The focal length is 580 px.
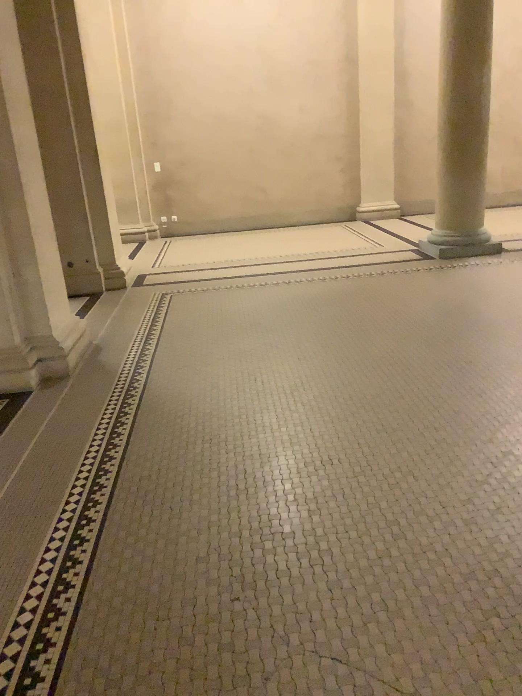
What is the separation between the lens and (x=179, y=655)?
5.44 ft

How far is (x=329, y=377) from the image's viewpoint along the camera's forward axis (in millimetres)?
3508

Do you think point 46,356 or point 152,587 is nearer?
point 152,587

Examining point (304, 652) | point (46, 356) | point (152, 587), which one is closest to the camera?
point (304, 652)

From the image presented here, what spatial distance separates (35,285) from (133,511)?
81.5 inches

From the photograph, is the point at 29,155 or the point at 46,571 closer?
the point at 46,571

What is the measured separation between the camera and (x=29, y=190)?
12.1 ft

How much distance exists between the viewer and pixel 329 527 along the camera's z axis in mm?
2156

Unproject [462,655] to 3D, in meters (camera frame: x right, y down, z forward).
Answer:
(0.56, 0.86, 1.59)

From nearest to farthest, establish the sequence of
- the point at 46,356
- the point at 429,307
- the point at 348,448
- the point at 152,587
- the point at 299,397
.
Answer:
the point at 152,587 < the point at 348,448 < the point at 299,397 < the point at 46,356 < the point at 429,307

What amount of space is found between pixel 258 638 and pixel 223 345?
269 cm

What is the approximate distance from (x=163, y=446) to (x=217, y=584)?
1054 mm

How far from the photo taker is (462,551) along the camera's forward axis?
197 centimetres

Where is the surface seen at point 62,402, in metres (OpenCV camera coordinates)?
(-1.18, 0.37, 3.46)

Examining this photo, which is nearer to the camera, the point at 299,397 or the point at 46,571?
the point at 46,571

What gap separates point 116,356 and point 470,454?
2.58 m

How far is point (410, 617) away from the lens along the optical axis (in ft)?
5.67

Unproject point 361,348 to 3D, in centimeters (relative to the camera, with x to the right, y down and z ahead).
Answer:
(70, 5, 397)

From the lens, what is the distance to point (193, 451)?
281 cm

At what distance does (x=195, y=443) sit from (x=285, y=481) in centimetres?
59

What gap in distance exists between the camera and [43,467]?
275 cm

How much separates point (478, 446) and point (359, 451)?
54cm

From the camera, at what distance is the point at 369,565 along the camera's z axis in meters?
1.95
